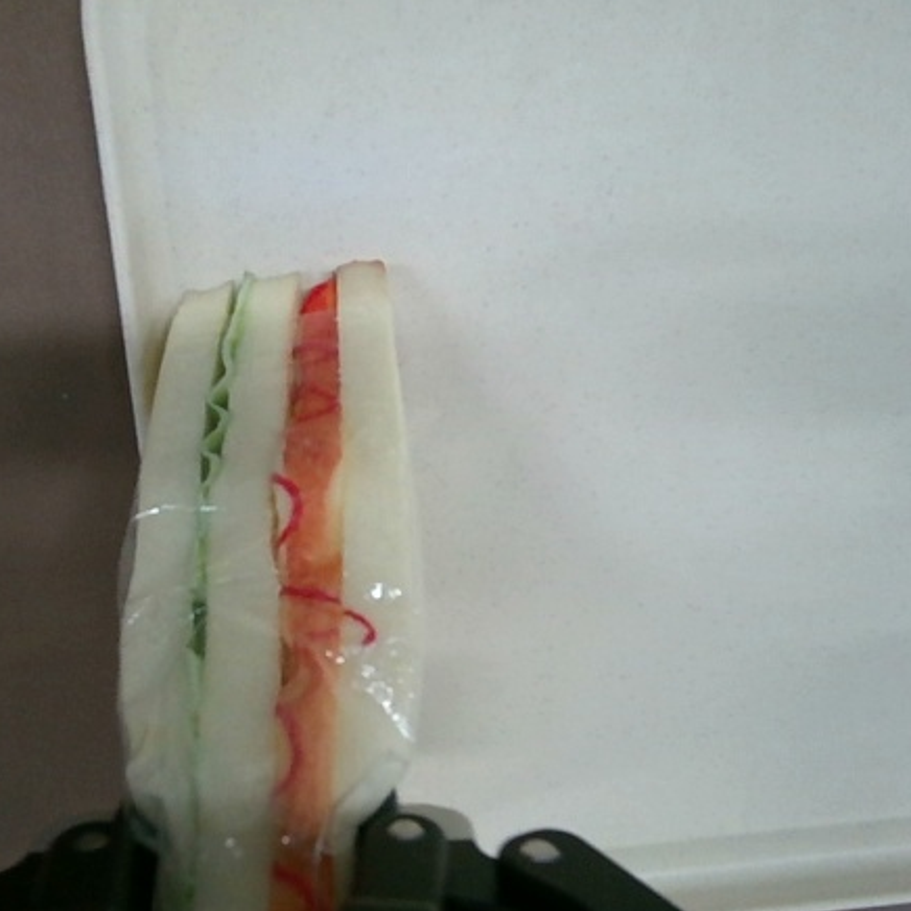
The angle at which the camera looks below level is 75 degrees.
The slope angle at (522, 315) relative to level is 1 degree.
